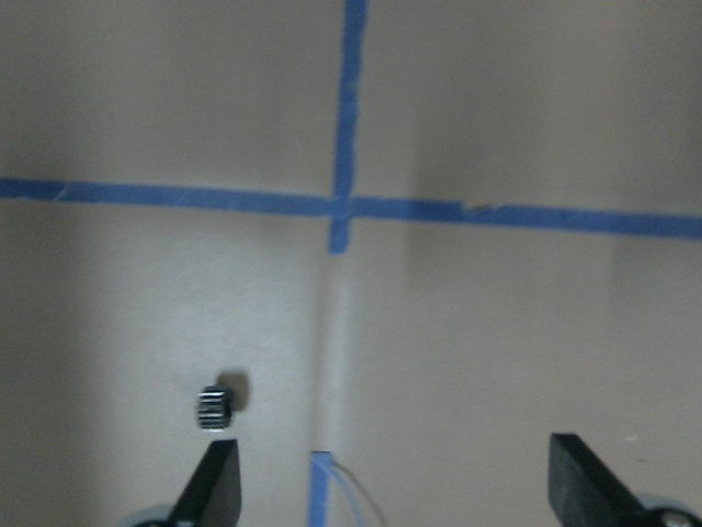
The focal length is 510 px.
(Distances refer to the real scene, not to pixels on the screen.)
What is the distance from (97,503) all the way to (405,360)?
7.64 inches

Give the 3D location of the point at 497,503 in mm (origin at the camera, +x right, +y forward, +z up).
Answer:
(70, 253, -122)

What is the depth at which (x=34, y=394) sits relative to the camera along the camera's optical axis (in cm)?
27.4

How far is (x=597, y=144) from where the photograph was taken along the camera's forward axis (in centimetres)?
21.6

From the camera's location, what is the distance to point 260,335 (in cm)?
25.1

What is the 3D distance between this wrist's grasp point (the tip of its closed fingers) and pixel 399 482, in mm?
112

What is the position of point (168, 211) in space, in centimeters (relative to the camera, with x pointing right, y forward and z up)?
(-9.1, 24.5, 2.4)

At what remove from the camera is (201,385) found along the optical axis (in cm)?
26.1

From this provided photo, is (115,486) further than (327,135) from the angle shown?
Yes

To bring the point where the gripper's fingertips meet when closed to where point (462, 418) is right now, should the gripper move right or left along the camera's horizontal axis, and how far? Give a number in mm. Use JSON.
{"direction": "right", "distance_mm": 40}

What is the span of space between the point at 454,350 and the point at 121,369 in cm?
17.2

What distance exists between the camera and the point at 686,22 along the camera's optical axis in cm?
20.4

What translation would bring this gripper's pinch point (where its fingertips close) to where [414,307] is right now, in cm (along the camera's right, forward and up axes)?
(1.6, 8.0, 3.7)

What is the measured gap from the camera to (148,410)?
0.876 ft

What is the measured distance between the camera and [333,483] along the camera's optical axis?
0.859 ft

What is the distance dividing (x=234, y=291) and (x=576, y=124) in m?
0.17

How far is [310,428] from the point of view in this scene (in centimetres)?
25.8

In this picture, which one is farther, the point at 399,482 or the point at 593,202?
the point at 399,482

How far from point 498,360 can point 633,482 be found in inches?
3.51

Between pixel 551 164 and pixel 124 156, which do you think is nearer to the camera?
pixel 551 164

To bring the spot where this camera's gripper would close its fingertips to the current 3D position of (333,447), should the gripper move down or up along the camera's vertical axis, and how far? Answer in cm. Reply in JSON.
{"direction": "down", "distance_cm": 3.5}

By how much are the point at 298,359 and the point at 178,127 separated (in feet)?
0.41

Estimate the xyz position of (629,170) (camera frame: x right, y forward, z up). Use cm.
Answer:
(11.6, 21.7, 3.8)

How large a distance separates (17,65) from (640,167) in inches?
11.41

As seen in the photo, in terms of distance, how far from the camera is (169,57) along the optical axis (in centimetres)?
23.1

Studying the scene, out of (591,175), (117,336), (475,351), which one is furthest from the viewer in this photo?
(117,336)

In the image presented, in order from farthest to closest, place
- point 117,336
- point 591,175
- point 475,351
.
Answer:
point 117,336
point 475,351
point 591,175
